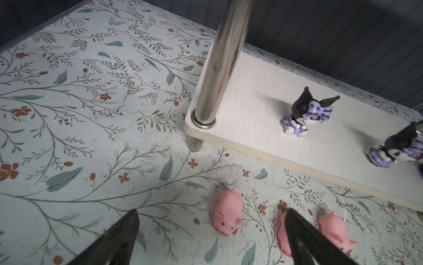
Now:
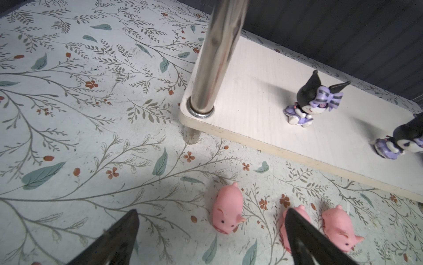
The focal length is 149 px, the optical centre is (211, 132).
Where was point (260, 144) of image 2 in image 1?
[258, 152]
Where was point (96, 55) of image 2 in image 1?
[109, 69]
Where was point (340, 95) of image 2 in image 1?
[330, 109]
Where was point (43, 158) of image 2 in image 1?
[64, 164]
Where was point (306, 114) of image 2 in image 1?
[300, 125]
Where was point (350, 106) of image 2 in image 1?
[346, 116]
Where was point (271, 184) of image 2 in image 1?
[269, 190]
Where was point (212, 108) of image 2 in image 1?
[214, 120]
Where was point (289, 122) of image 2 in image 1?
[285, 132]
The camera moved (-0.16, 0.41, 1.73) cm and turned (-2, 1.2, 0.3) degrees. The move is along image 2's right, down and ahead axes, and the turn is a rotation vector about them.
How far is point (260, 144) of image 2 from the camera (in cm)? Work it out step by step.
In image 1: (258, 152)
Lens distortion: small
Corrected for the turn = (258, 152) rotated by (2, -1.2, -0.3) degrees = (254, 146)
Parallax in x = 254 - 260 = -6 px, too small to triangulate
Depth by eye: about 16.5 cm
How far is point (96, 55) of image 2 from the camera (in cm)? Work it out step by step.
In image 1: (109, 69)
Lens distortion: small, but non-square pixels can throw off triangulation
Depth by eye: about 23.5 cm
